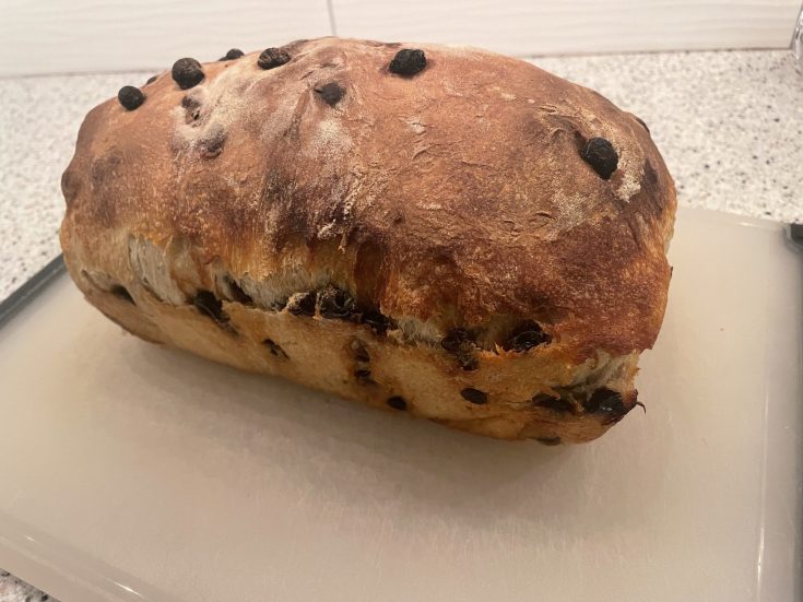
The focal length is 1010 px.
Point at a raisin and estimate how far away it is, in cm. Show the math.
Position in the image: (526, 337)
Opposite edges: (502, 345), (543, 331)
Size in the image = √((543 - 502)² + (345 - 331)²) = 43 px
Actual size ≈ 1.5 cm
Distance = focal length × actual size / size in the image = 1010 × 1.5 / 43 = 35.2 cm
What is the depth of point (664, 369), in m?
0.435
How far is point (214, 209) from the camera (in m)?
0.382
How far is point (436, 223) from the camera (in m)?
0.350
